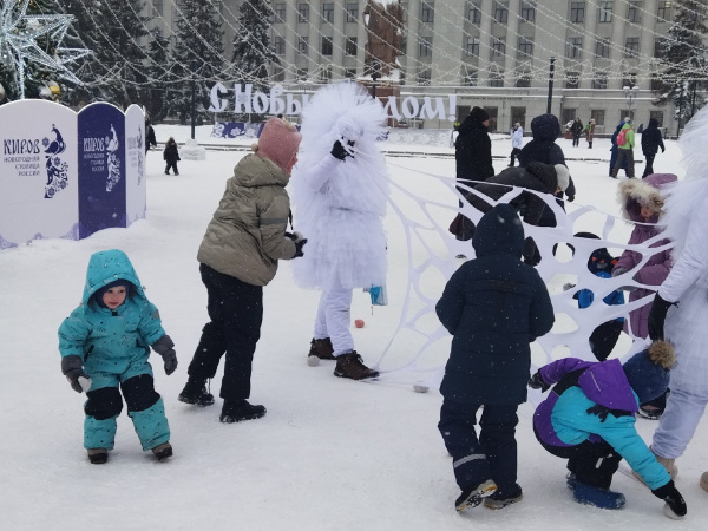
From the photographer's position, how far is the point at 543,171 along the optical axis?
6769mm

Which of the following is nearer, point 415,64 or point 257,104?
point 257,104

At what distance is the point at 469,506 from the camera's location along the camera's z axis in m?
3.49

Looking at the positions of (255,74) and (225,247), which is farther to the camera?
(255,74)

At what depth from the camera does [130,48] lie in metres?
53.8

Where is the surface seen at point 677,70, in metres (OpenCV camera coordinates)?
(20.23, -12.21, 52.69)

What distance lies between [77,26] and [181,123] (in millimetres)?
8776

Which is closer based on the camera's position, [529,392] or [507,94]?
[529,392]

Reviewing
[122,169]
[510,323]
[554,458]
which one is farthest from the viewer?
[122,169]

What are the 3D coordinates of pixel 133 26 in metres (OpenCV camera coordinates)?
(-14.49, -15.73, 54.63)

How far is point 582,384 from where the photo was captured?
3601 mm

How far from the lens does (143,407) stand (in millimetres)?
4016

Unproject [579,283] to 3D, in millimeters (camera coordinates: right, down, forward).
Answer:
(1315, 106, 4896)

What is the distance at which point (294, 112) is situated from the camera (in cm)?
4163

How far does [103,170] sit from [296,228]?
634 centimetres

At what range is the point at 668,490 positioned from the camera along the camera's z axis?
354 centimetres

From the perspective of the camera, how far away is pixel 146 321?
4.01m

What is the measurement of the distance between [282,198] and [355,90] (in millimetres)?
1325

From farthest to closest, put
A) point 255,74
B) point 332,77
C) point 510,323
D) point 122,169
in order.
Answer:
point 332,77
point 255,74
point 122,169
point 510,323

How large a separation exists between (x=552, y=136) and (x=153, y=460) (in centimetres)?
512

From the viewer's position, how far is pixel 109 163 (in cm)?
1131

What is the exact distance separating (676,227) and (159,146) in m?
32.9

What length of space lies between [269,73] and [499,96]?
657 inches
